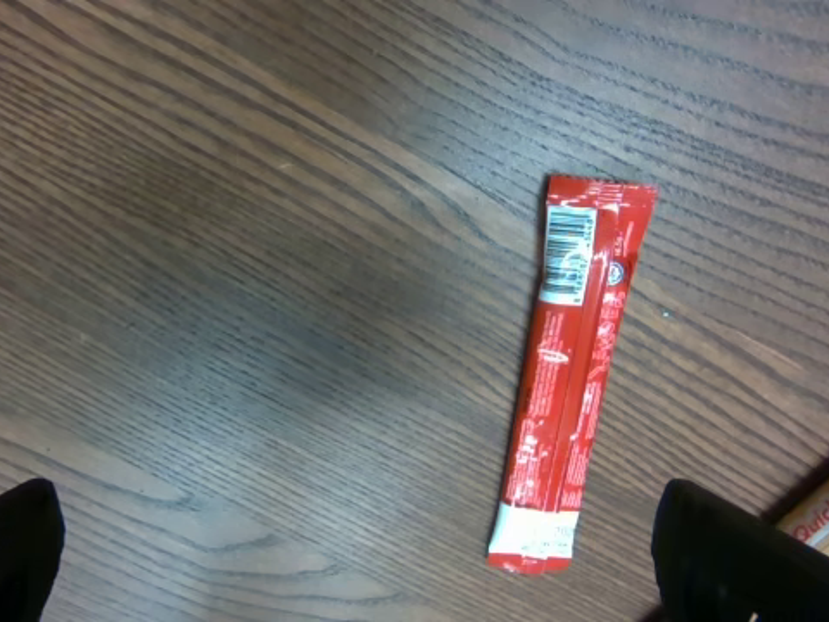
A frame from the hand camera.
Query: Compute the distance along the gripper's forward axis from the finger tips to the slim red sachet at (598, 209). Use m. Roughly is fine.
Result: roughly 0.11 metres
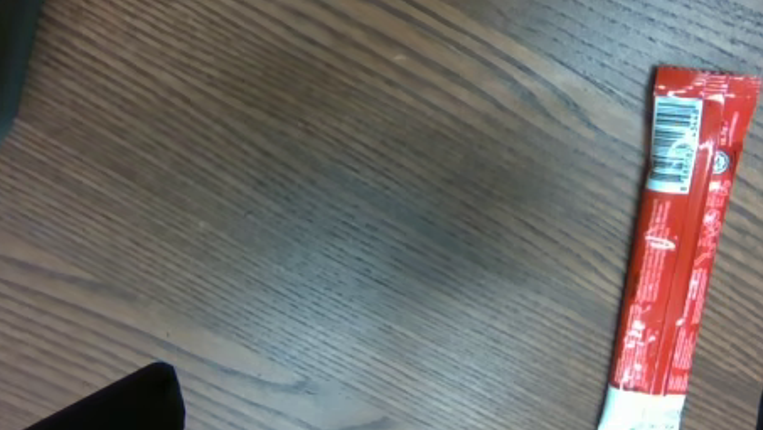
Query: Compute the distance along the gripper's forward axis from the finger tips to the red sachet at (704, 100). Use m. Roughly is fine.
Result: roughly 0.11 metres
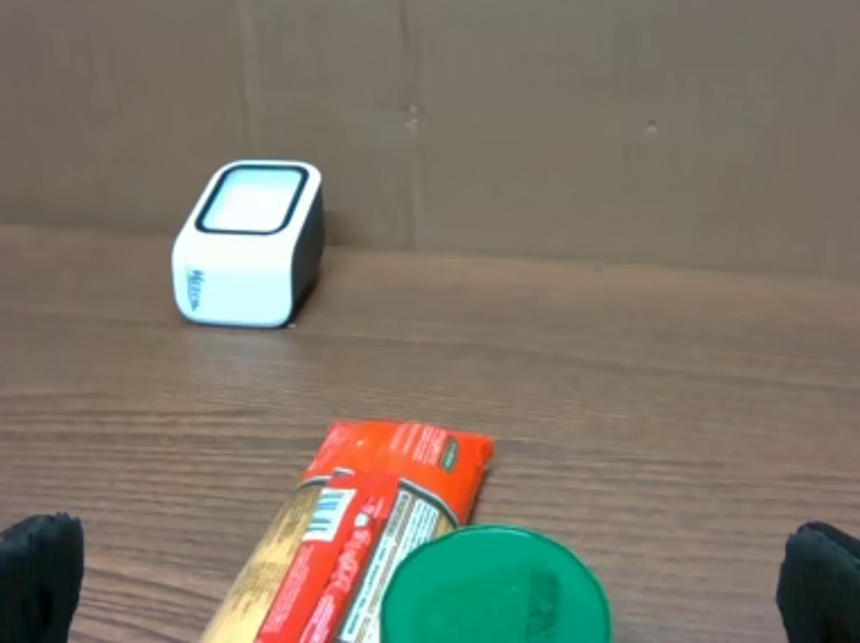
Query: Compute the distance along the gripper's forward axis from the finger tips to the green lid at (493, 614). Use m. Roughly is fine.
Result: roughly 0.07 metres
